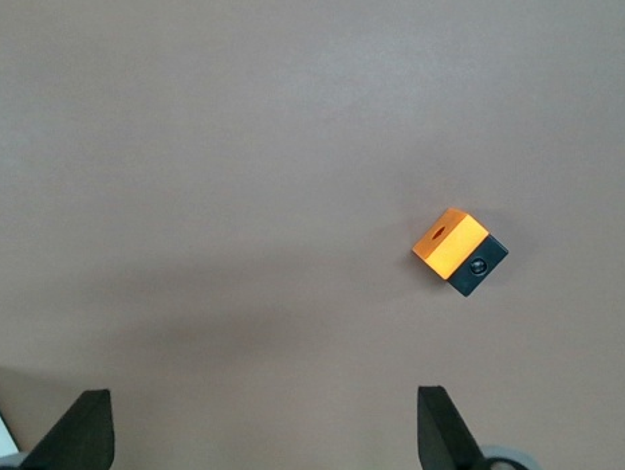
the orange block lateral position vs fingertips ... right: 18.5 centimetres
end effector to the orange block axial ... 40.3 centimetres
